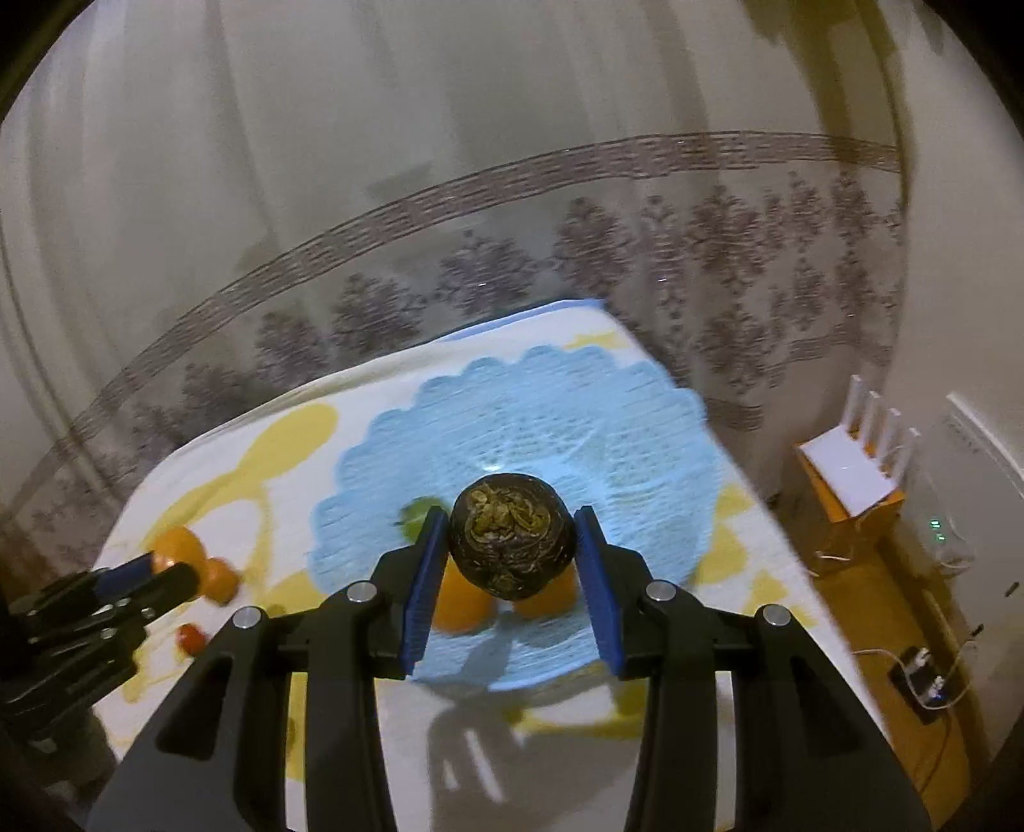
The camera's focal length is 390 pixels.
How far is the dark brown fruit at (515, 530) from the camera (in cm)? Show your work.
Physical span: about 3.7 cm
Endpoints: (459, 569), (560, 500)
Apparent span = sqrt((560 - 459)^2 + (569 - 500)^2) = 122 px
Depth = focal length * physical span / apparent span = 390 * 3.7 / 122 = 11.8 cm
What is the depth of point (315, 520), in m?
0.196
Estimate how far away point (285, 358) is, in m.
0.526
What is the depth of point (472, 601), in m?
0.161
